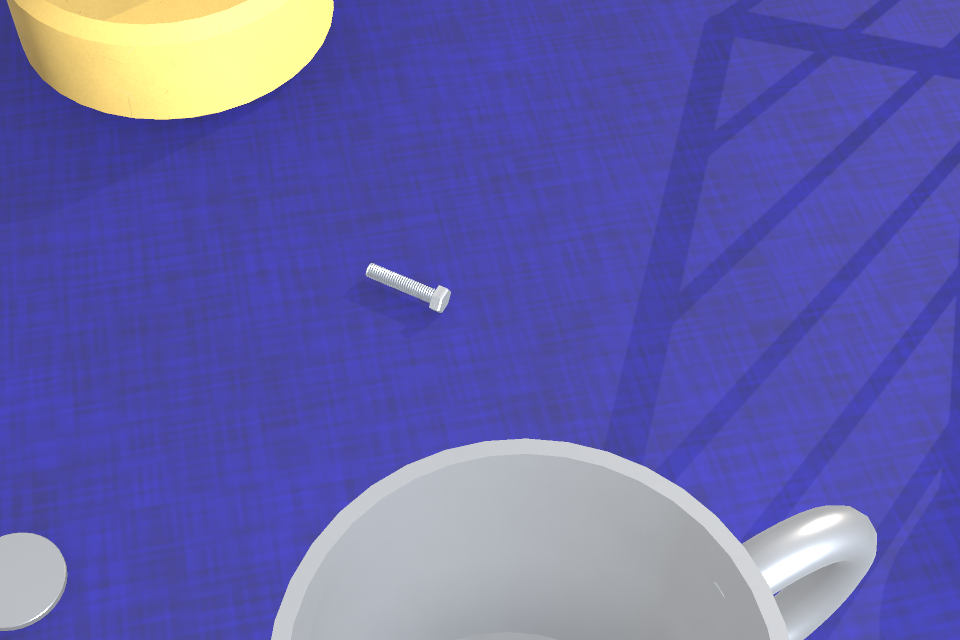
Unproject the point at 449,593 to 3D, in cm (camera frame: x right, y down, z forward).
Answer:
(-0.6, 5.4, 26.1)

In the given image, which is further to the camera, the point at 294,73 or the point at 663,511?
the point at 294,73

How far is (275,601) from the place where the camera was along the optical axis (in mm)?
289

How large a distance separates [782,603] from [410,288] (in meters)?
0.13

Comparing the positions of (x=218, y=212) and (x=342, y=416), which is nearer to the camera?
(x=342, y=416)

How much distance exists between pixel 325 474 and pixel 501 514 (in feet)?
0.26

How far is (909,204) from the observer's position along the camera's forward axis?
0.36 m

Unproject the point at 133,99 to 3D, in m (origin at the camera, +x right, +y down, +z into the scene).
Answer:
(-0.096, -0.061, 0.364)

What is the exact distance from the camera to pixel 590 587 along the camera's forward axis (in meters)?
0.26

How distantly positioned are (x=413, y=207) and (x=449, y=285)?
0.03 m

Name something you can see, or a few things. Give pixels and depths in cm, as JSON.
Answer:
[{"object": "bolt", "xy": [411, 287], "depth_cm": 33.6}]

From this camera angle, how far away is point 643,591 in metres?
0.25

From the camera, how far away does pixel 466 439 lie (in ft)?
1.03

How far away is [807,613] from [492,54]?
0.20m

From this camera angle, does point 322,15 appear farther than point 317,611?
Yes

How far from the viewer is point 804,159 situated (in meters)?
0.37

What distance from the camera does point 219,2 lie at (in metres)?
0.35

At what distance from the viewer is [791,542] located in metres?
0.22
